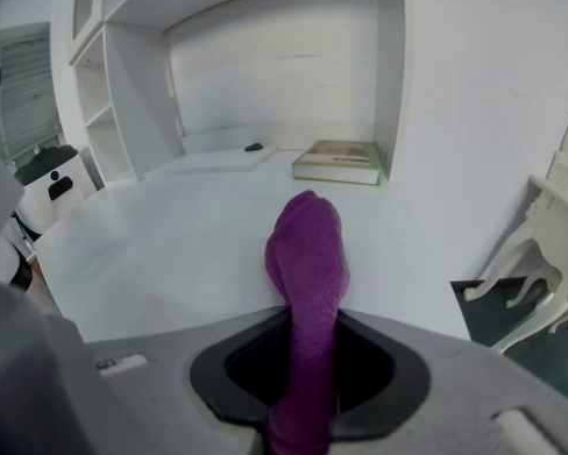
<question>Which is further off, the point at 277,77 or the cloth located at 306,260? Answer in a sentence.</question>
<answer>Seen from the camera, of the point at 277,77 and the cloth located at 306,260 the further one is the point at 277,77.</answer>
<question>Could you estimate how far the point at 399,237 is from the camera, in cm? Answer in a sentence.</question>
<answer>The camera is separated from the point at 399,237 by 16.9 cm.</answer>
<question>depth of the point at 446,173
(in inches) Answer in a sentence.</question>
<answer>Along the camera's viewing axis, the point at 446,173 is 16.7 in out.</answer>
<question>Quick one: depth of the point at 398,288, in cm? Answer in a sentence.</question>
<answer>The point at 398,288 sits 12.5 cm from the camera.</answer>
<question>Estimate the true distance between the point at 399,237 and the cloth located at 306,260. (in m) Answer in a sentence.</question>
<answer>Measured point to point, the point at 399,237 and the cloth located at 306,260 are 0.133 m apart.</answer>
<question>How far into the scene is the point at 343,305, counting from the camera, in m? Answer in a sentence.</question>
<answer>The z-distance from the camera to the point at 343,305 is 0.125 m.</answer>
